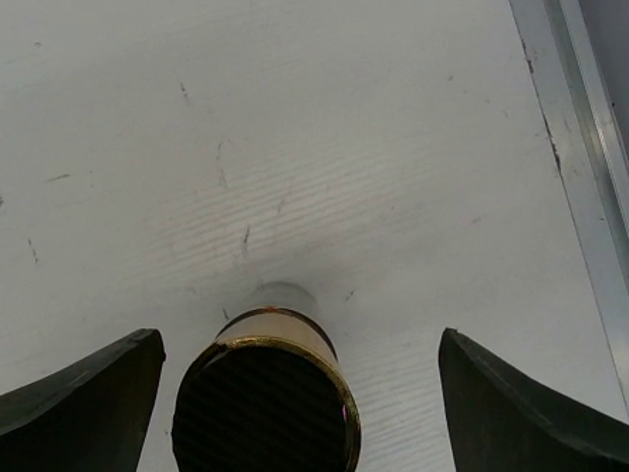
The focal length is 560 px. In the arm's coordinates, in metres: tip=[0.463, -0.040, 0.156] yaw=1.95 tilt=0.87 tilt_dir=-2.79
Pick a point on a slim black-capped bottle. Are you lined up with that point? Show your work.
Slim black-capped bottle: at (266, 435)
Where the gripper would land if lowered straight down: (298, 343)
Error right in the image ≈ -0.006 m
Error up in the image ≈ -0.016 m
Image right, in the arm's axes = (cos(yaw), sin(yaw)) = (cos(1.95), sin(1.95)) = (-0.370, 0.929)
Image up, in the arm's axes = (-sin(yaw), cos(yaw)) = (-0.929, -0.370)
Move = error right · image right + error up · image up = -0.006 · (-0.370, 0.929) + (-0.016) · (-0.929, -0.370) = (0.017, 0.000) m
Target = tip + move = (0.463, -0.040) + (0.017, 0.000) = (0.480, -0.040) m
Distance to move = √(0.017² + 0.000²) = 0.017 m
Lined up (within 0.02 m)? 0.017 < 0.02, so yes
